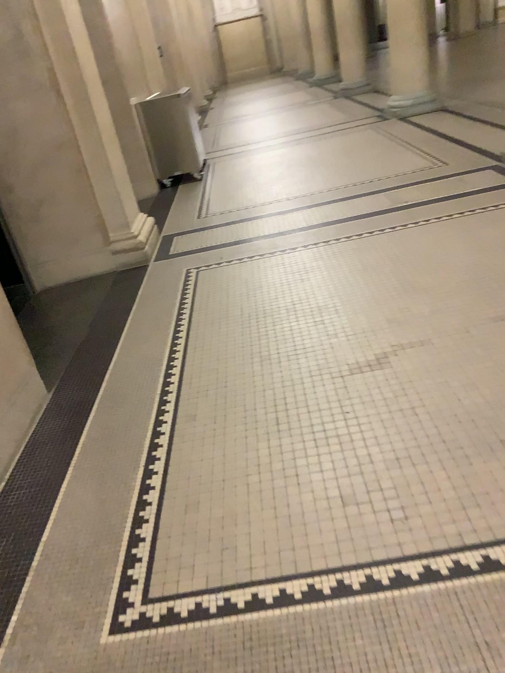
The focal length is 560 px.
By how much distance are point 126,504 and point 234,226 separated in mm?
3264

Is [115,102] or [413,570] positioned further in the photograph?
[115,102]

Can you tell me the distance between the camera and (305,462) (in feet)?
6.50

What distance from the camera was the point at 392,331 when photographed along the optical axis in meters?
2.68

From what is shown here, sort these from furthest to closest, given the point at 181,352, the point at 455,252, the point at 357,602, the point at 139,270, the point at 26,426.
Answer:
1. the point at 139,270
2. the point at 455,252
3. the point at 181,352
4. the point at 26,426
5. the point at 357,602

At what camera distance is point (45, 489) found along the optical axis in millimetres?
2137

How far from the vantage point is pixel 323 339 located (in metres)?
2.75

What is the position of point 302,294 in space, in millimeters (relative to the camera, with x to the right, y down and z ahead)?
(303, -206, 3289)

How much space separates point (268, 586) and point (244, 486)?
0.42m

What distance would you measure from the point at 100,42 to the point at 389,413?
368 centimetres

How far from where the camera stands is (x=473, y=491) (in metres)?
1.71

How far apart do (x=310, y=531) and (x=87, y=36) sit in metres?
3.83

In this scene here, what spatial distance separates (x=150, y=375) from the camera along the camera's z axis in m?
2.76

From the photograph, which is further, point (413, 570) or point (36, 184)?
point (36, 184)

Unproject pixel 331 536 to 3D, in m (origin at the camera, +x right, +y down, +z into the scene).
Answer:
(0.24, 0.62, 1.66)

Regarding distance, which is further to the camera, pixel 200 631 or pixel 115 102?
pixel 115 102

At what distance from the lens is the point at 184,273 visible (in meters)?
4.02

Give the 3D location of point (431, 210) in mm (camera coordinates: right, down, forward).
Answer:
(1351, -892, 4172)

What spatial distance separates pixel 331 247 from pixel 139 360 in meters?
1.68

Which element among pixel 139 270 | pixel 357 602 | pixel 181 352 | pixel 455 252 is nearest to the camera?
pixel 357 602

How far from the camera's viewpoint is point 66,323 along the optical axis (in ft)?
11.9

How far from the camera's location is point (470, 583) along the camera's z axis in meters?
1.44

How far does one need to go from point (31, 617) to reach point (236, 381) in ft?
4.12
